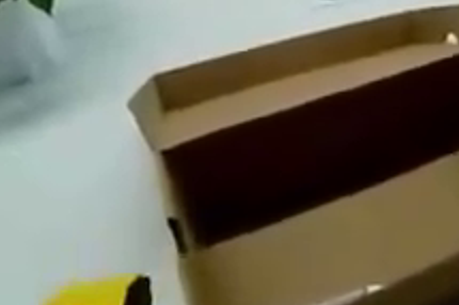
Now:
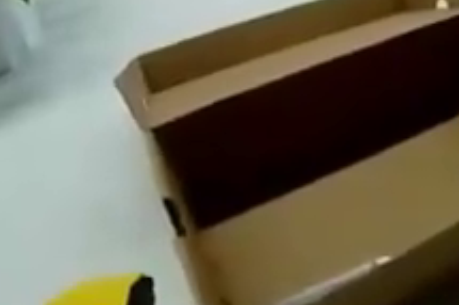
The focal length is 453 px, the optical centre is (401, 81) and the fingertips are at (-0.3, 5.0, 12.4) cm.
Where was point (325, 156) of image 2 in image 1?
[329, 183]
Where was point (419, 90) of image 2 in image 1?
[423, 124]
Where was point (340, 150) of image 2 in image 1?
[344, 177]
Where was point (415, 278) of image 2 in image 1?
out of view
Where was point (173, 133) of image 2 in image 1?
[182, 155]
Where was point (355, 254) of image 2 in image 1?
[349, 279]
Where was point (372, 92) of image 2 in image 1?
[376, 125]
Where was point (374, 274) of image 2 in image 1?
[365, 300]
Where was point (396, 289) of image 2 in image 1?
out of view
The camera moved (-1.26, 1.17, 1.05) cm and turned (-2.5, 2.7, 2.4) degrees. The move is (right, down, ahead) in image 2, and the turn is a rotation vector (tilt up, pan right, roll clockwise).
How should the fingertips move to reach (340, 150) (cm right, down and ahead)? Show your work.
Same point in image 1: (344, 177)
Lens distortion: small
Without the rotation = (344, 177) rotated by (2.5, -2.7, -2.4) degrees = (326, 160)
Shift in x = 326 − 340 = -14 px
Pixels from centre = 326 − 401 = -75 px
Depth = (focal length × move right − pixels from centre × move ahead) / shift = (453 × (-1.26) − (-75) × 1.05) / (-14) = (-570.78 − (-78.75)) / (-14) = -492.03 / (-14) = 35.1 cm
Right of the camera = (x − centre x) × depth / focal length = (340 − 401) × 35.1 / 453 = -4.7 cm
Down from the camera = (y − centre y) × depth / focal length = (150 − 81) × 35.1 / 453 = 5.3 cm
Offset = (right, down, depth) − fingertips = (-4.7, 5.3, 35.1) − (-0.3, 5.0, 12.4) = (-4.4, 0.3, 22.7) cm
Between the fingers? no
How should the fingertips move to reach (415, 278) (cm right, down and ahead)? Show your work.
Same point in image 1: out of view, so can't triangulate
Estimated depth ≈ 23.2 cm
Right of the camera ≈ 0.7 cm
Down from the camera ≈ 10.8 cm
Offset = (right, down, depth) − fingertips = (0.7, 10.8, 23.2) − (-0.3, 5.0, 12.4) = (1.0, 5.8, 10.8) cm
Between the fingers? no
